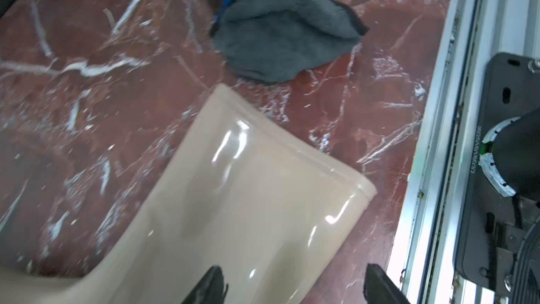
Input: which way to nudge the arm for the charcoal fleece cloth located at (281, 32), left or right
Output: left
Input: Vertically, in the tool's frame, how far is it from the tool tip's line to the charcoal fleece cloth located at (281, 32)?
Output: up by 7.3 cm
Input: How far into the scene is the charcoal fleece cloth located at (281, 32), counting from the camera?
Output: 21.9 cm
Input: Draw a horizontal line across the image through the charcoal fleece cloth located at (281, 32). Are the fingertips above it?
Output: no
